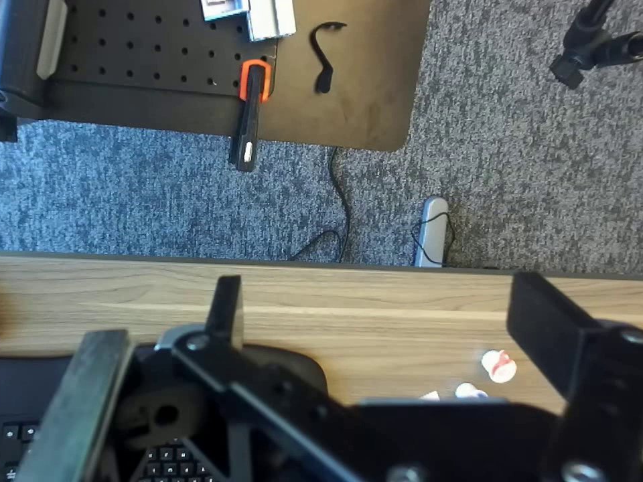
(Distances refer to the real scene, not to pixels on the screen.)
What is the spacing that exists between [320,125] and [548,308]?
0.411m

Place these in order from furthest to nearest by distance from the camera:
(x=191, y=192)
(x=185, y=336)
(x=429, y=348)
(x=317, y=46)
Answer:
(x=191, y=192) > (x=429, y=348) > (x=317, y=46) > (x=185, y=336)

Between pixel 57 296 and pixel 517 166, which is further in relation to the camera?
pixel 517 166

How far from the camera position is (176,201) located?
1244mm

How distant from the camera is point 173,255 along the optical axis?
1.283 meters

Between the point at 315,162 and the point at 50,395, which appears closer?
the point at 50,395

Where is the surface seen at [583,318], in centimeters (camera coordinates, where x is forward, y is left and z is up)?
(13.2, -6.7, -2.0)

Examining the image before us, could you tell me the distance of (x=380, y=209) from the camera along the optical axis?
1360 mm

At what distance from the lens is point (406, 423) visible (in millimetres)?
90

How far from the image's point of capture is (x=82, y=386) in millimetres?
93

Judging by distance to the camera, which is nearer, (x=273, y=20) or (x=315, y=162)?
(x=273, y=20)

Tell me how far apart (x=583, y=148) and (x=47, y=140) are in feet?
4.639

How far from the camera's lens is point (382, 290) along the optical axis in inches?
23.93

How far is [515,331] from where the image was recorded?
16.2cm

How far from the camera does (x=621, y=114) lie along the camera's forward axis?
141.7 cm

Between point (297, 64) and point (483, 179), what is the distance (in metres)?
1.010

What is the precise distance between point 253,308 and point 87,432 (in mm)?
497

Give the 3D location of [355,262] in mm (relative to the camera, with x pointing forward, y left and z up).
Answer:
(1386, -95, -59)

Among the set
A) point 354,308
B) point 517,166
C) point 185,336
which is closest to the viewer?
point 185,336

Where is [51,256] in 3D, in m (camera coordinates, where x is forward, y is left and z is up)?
(0.510, 0.290, -0.016)

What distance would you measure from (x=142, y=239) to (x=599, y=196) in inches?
50.76

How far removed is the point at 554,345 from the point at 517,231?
4.616 ft

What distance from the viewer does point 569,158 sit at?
1.423m
